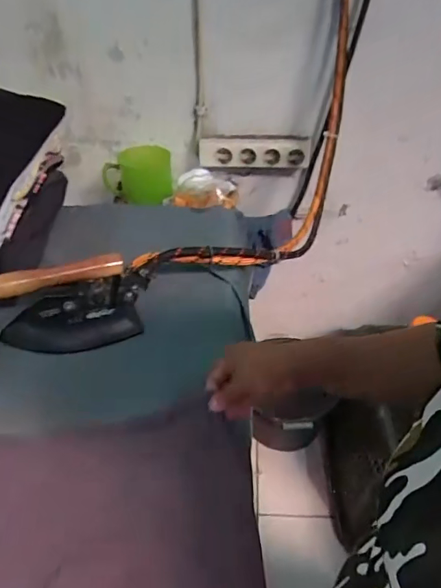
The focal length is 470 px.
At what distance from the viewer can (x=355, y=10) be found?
0.817 metres

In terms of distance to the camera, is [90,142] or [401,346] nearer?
[401,346]

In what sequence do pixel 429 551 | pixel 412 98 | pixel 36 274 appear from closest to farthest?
pixel 429 551, pixel 36 274, pixel 412 98

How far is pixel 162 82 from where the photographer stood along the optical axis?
0.939 metres

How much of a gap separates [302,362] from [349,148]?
64.9 cm

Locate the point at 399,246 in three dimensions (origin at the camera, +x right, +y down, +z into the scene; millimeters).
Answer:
(467, -122, 1216)

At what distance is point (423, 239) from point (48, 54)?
95.1 cm

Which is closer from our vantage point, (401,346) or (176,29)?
(401,346)

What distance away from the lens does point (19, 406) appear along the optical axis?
0.597 meters

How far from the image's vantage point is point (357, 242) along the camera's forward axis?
1.218 metres

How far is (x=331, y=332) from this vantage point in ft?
4.666

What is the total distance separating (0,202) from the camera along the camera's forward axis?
2.225 ft

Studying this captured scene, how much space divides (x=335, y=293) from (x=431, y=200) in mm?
363

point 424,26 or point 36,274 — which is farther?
point 424,26

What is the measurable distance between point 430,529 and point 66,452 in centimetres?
42.2

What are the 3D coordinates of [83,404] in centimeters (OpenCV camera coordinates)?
(-18.4, 14.8, 62.5)

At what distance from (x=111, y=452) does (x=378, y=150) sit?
831mm

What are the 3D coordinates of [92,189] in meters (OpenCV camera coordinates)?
(-0.282, -0.230, 1.027)

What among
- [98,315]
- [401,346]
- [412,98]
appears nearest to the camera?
[401,346]

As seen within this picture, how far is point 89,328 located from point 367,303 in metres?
0.902

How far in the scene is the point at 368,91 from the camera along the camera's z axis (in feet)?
3.039

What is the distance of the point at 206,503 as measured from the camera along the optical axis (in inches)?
19.51

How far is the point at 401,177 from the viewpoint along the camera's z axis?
3.461 ft
